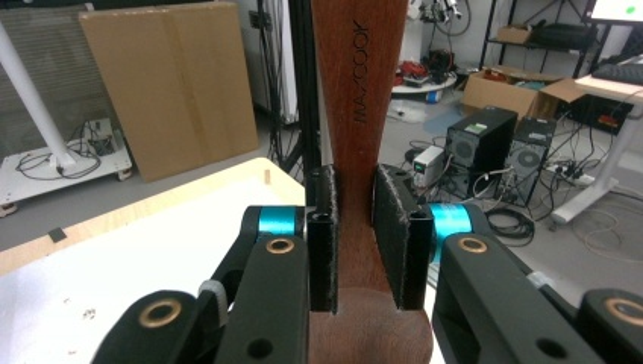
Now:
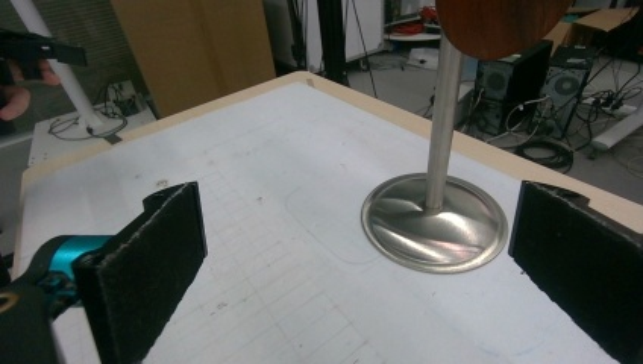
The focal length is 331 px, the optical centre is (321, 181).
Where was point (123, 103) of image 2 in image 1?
[98, 143]
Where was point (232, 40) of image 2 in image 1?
[213, 89]
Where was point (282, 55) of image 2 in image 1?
[261, 98]
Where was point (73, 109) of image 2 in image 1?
[45, 145]
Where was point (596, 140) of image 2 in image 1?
[556, 212]
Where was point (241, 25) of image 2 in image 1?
[223, 75]
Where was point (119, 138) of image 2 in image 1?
[62, 235]
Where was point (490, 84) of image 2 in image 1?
[458, 151]
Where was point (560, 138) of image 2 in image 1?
[524, 207]
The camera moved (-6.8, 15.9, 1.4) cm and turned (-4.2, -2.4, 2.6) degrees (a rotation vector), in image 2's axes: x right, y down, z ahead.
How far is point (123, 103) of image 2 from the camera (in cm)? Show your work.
Same point in image 1: (98, 143)
Lens distortion: small
With the camera's turn undone = (98, 143) rotated by (4.2, 2.4, -2.6) degrees = (114, 129)
Parallax in y = 129 - 103 = 26 px
Pixels from centre = 129 - 181 = -52 px
Depth = (focal length × move down - pixels from centre × move ahead) / parallax = (331 × 15.9 - (-52) × 1.4) / 26 = (5262.9 - (-72.8)) / 26 = 5335.7 / 26 = 205.2 cm
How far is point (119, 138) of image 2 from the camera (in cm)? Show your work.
Same point in image 1: (62, 235)
Lens distortion: small
With the camera's turn undone = (62, 235) rotated by (4.2, 2.4, -2.6) degrees = (88, 220)
Parallax in y = 220 - 138 = 82 px
Pixels from centre = 220 - 181 = 39 px
Depth = (focal length × move down - pixels from centre × move ahead) / parallax = (331 × 15.9 - 39 × 1.4) / 82 = (5262.9 - 54.6) / 82 = 5208.3 / 82 = 63.5 cm
